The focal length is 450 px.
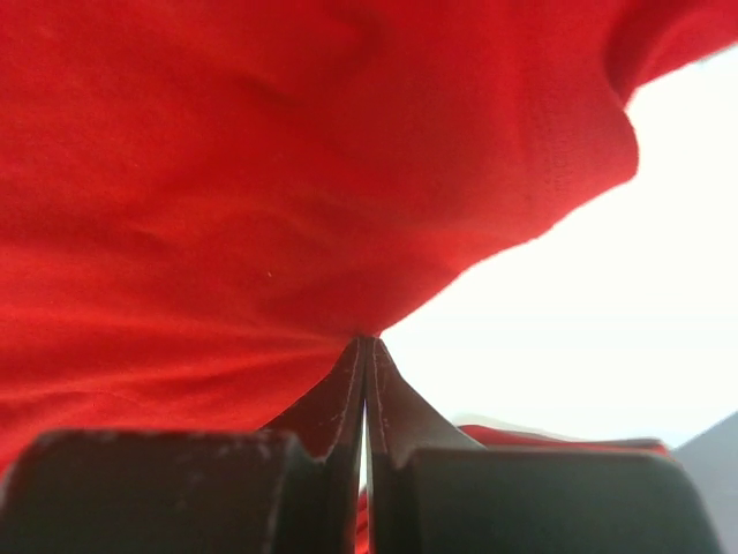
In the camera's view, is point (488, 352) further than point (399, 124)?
Yes

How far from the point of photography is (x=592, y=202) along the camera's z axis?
154mm

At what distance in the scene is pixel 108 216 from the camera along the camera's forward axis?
0.123 metres

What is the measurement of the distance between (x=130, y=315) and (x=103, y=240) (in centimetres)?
2.6

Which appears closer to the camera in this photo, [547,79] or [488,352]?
[547,79]

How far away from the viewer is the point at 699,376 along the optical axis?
0.847ft

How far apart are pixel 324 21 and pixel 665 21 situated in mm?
88

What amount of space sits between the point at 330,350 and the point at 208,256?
0.181 feet

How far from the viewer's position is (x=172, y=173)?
119 millimetres

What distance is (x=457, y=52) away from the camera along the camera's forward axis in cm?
11.2

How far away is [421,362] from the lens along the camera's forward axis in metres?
0.199

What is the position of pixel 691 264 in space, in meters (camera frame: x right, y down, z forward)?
(0.135, -0.008, 0.187)

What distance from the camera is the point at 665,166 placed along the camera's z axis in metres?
0.149

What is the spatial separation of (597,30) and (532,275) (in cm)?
8.6

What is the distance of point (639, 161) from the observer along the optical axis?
139mm

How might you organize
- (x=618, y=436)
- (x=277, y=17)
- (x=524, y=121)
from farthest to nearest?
(x=618, y=436)
(x=524, y=121)
(x=277, y=17)

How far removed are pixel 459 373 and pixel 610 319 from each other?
7.3cm

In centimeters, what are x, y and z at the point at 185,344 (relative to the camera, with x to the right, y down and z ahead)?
(-6.2, 2.1, 15.0)

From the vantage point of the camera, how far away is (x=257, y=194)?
127 mm

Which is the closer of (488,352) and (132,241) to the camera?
(132,241)

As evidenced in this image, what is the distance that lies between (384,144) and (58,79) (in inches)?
3.12

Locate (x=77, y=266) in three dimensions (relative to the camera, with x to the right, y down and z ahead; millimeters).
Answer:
(-84, -5, 128)

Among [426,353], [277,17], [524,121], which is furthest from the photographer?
[426,353]
